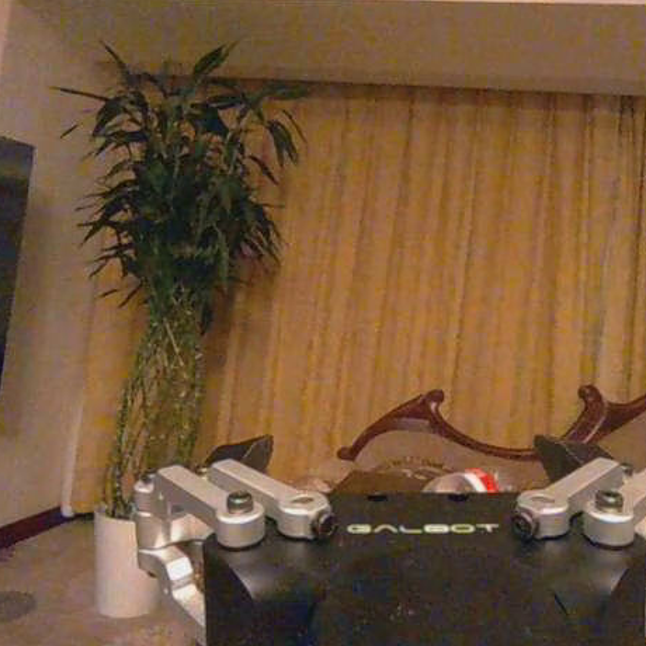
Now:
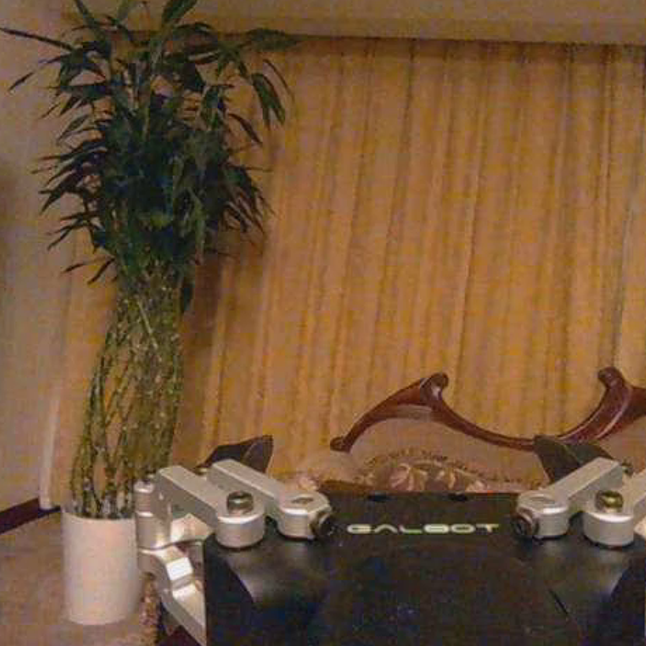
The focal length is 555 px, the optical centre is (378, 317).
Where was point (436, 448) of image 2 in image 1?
[433, 457]
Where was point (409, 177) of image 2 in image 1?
[408, 211]
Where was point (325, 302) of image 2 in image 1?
[330, 324]
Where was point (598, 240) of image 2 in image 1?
[580, 270]
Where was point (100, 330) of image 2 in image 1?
[128, 350]
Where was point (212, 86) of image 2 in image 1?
[234, 132]
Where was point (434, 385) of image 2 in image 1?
[431, 400]
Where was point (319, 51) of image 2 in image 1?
[327, 95]
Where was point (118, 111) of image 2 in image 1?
[151, 154]
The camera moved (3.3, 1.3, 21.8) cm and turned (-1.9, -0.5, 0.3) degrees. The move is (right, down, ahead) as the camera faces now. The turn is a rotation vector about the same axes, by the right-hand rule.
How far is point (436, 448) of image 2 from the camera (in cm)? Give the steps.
Match in image 1: (433, 457)
Lens distortion: small
Corrected for the turn = (433, 457) rotated by (1.9, 0.5, -0.3) degrees = (438, 437)
Disparity in y = 437 - 448 = -11 px
Pixels from centre = 437 - 317 = 120 px
Depth = (focal length * move down - pixels from centre * move ahead) / disparity = (555 * 1.3 - 120 * 21.8) / (-11) = (721.5 - 2616) / (-11) = -1894.5 / (-11) = 172.2 cm
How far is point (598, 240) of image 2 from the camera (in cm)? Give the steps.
Match in image 1: (580, 270)
Lens distortion: small
Corrected for the turn = (580, 270) rotated by (1.9, 0.5, -0.3) degrees = (586, 250)
Disparity in x = 586 - 598 = -12 px
Pixels from centre = 586 - 378 = 208 px
Depth = (focal length * move right - pixels from centre * move ahead) / disparity = (555 * 3.3 - 208 * 21.8) / (-12) = (1831.5 - 4534.4) / (-12) = -2702.9 / (-12) = 225.2 cm
